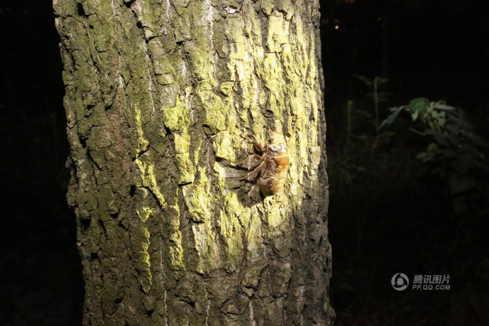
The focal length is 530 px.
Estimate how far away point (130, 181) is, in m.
0.287
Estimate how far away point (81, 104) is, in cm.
28.9
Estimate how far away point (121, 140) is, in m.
0.284
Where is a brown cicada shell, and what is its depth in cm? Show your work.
Pixel: (270, 163)
Opposite edges: (268, 195), (272, 130)
Size in pixels = sqrt((272 - 268)**2 + (195 - 130)**2) = 65 px
Real size ~ 3.5 cm
Distance = focal length * real size / size in pixels = 530 * 3.5 / 65 = 28.5 cm
